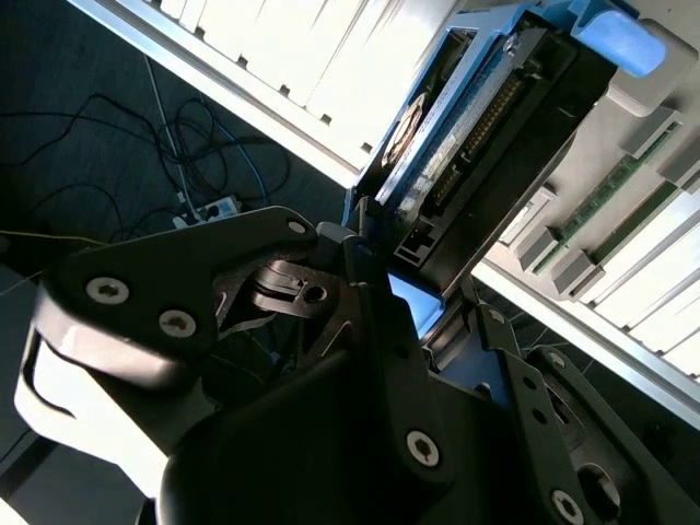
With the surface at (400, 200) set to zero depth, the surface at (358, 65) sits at 18.1 cm.
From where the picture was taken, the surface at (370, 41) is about 31.8 cm away.
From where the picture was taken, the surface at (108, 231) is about 147.7 cm away.
